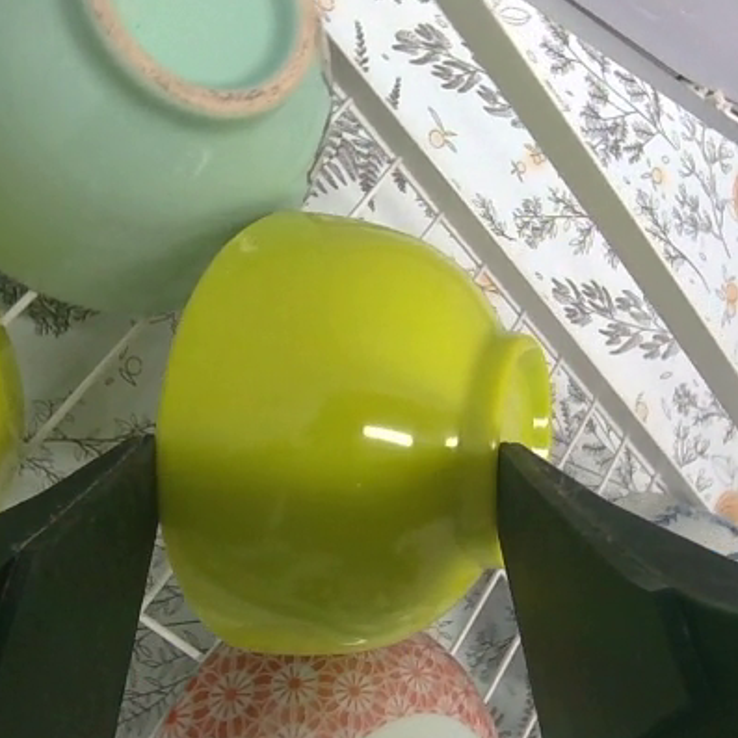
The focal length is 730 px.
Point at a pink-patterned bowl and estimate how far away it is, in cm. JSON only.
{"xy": [387, 727], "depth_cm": 18.7}
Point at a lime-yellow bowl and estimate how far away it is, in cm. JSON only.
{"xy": [344, 391], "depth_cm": 13.0}
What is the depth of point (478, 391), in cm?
13.7
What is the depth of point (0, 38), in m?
0.146
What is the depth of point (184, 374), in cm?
14.0
